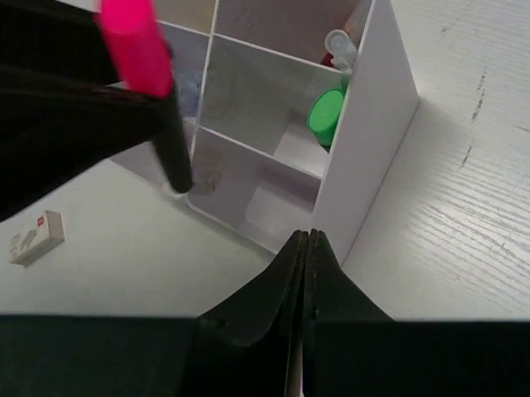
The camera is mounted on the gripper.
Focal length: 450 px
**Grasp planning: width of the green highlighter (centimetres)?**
1.5 cm

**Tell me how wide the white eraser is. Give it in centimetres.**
3.4 cm

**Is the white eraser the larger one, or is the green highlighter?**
the white eraser

